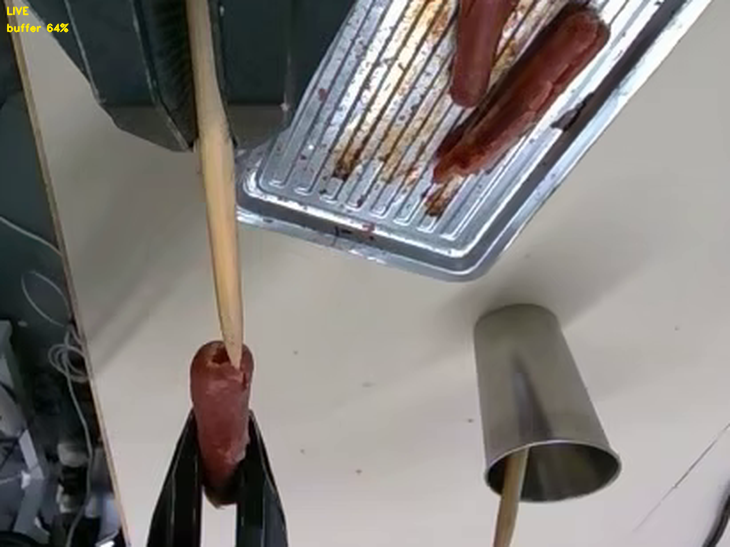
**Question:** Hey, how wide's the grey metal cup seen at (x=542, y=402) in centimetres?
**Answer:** 5.5 cm.

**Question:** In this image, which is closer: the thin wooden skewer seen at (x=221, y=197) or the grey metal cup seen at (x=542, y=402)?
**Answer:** The thin wooden skewer.

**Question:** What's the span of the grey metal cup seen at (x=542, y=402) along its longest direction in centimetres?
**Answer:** 9.7 cm.

